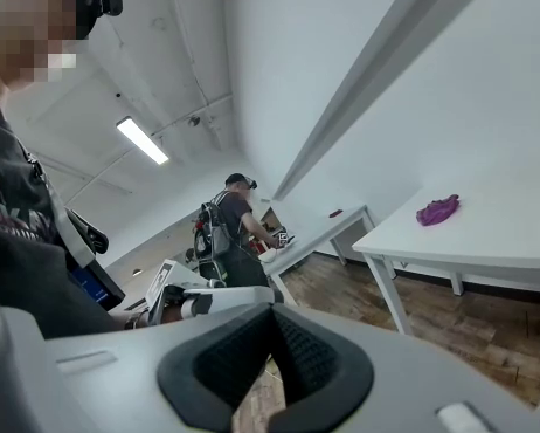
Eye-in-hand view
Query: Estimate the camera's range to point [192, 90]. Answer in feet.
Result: 7.0 ft.
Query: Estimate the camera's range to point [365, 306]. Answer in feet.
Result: 4.2 ft.
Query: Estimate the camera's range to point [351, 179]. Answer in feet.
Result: 4.5 ft.
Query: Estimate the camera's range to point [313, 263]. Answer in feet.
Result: 9.7 ft.
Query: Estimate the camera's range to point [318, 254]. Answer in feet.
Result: 10.6 ft.
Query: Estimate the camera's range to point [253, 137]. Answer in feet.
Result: 8.7 ft.
